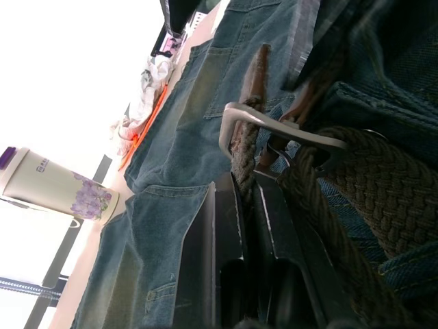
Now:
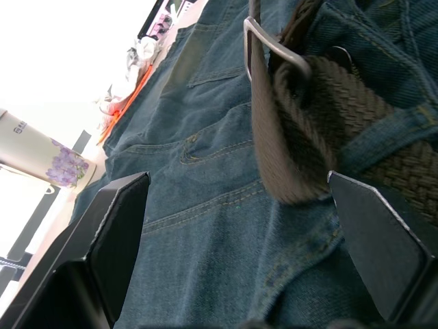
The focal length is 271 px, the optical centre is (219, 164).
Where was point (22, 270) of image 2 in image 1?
[58, 296]
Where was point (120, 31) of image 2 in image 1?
[134, 48]
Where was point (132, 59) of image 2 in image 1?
[147, 82]
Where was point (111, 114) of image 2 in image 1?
[130, 139]
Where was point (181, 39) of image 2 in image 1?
[195, 58]
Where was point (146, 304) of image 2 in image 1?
out of view
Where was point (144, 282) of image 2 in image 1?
out of view
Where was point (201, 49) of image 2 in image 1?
[216, 75]
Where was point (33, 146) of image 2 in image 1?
[56, 182]
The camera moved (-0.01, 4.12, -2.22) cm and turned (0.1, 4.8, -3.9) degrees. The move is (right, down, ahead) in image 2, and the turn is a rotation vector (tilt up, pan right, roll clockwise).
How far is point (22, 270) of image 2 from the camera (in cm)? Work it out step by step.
In image 1: (58, 296)
Lens distortion: small
With the camera's turn undone = (58, 296) rotated by (-0.1, -4.8, 3.9) degrees = (16, 292)
Disparity in y = 292 - 270 = 22 px
Pixels from centre = 292 - 164 = 128 px
Depth = (focal length · move down - pixels from centre · move ahead) / disparity = (271 · 4.12 - 128 · (-2.22)) / 22 = (1116.52 - (-284.16)) / 22 = 1400.68 / 22 = 63.7 cm
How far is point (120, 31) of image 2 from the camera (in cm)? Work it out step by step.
In image 1: (134, 48)
Lens distortion: small
With the camera's turn undone = (134, 48) rotated by (-0.1, -4.8, 3.9) degrees = (117, 39)
Disparity in y = 39 - 31 = 8 px, too small to triangulate
Depth by eye ≈ 91.4 cm
